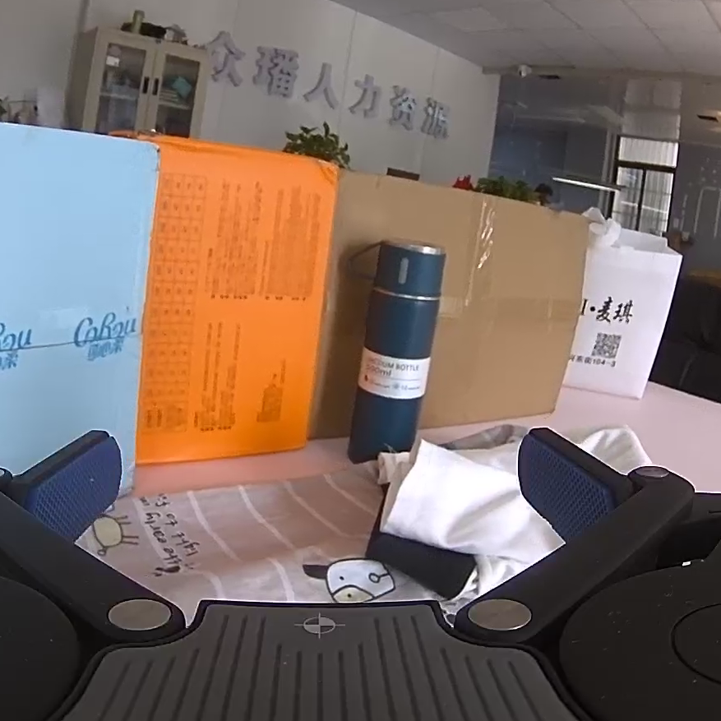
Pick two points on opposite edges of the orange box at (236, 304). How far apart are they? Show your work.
Physical span ≈ 28.7 cm
Endpoints: (231, 455), (243, 147)
Apparent span = √((243 - 231)² + (455 - 147)²) = 308 px
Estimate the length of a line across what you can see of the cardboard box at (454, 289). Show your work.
Physical span ≈ 28.2 cm
Endpoints: (440, 426), (465, 190)
Apparent span = √((465 - 440)² + (426 - 190)²) = 237 px
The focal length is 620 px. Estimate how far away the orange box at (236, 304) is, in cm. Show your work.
Distance from the camera = focal length × physical span / apparent span = 620 × 28.7 / 308 = 57.8 cm
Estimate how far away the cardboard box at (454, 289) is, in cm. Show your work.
Distance from the camera = focal length × physical span / apparent span = 620 × 28.2 / 237 = 73.8 cm
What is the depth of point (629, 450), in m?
0.48
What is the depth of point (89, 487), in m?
0.12
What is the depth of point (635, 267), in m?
0.87
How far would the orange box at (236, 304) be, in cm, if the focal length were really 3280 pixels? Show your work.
Distance from the camera = focal length × physical span / apparent span = 3280 × 28.7 / 308 = 305.6 cm
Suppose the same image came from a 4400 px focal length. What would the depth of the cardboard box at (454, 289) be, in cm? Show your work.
Distance from the camera = focal length × physical span / apparent span = 4400 × 28.2 / 237 = 523.5 cm
